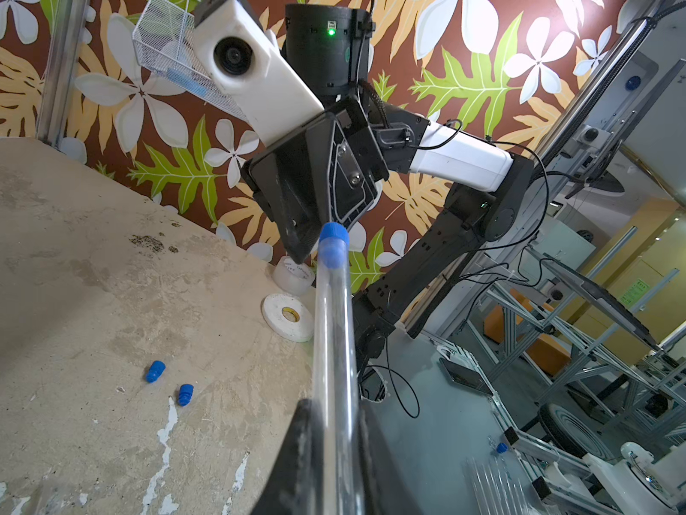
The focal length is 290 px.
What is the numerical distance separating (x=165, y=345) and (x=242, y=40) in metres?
0.382

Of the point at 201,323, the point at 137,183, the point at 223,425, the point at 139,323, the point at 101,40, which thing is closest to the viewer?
the point at 223,425

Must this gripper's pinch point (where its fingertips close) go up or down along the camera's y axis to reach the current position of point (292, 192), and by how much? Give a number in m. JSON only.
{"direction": "up", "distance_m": 0.092}

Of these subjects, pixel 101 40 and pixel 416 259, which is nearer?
pixel 416 259

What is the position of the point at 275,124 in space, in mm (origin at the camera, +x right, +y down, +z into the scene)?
(-48, -87, 199)

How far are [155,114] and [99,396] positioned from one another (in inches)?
23.58

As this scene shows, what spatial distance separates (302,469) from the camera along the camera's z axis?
0.064m

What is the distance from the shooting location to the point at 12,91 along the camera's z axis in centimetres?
54.1

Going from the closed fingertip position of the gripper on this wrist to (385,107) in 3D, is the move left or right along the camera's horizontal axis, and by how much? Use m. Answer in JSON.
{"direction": "right", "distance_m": 0.046}

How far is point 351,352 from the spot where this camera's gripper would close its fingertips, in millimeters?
21

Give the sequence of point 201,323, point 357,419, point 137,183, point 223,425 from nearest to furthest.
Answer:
point 357,419 → point 223,425 → point 201,323 → point 137,183

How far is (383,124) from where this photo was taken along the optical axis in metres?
0.287

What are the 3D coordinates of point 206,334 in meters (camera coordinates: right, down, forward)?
(-0.218, 0.114, 0.453)

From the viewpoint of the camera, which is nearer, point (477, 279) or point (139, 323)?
point (139, 323)

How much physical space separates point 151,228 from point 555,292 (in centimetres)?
97.8

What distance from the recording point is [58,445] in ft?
0.845

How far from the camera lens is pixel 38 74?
0.572 m

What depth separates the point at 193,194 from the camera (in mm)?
731

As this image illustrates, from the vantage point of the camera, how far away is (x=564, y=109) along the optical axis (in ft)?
2.233

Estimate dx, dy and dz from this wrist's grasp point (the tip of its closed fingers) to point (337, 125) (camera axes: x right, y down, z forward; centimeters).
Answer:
(-0.1, -12.9, 9.0)

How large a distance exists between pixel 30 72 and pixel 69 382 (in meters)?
0.641

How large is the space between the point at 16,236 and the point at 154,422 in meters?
0.331

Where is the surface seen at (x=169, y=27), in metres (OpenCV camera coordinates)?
(-0.350, -0.434, 0.564)

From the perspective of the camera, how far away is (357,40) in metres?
0.238

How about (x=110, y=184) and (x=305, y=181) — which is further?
(x=110, y=184)

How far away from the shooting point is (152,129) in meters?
0.668

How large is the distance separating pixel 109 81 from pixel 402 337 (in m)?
0.925
